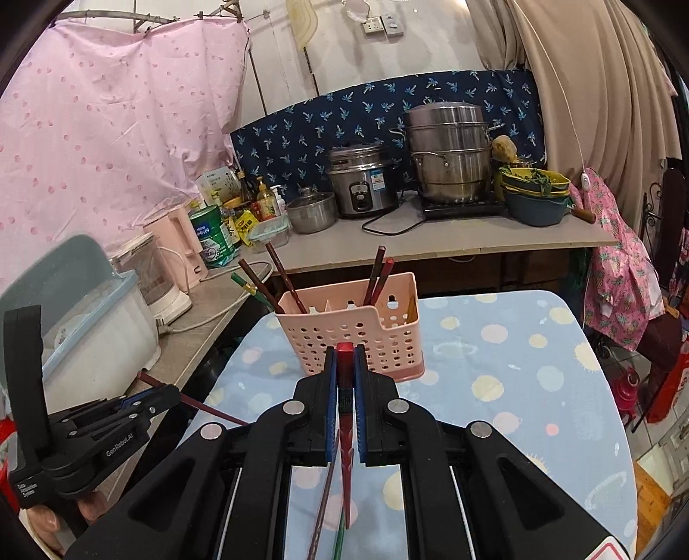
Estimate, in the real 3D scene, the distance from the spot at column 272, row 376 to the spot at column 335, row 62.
129.3 centimeters

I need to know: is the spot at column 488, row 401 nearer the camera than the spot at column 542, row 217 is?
yep

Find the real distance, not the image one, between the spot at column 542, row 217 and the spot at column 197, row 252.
100.2 centimeters

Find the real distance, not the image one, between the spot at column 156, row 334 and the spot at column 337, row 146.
101.0 centimeters

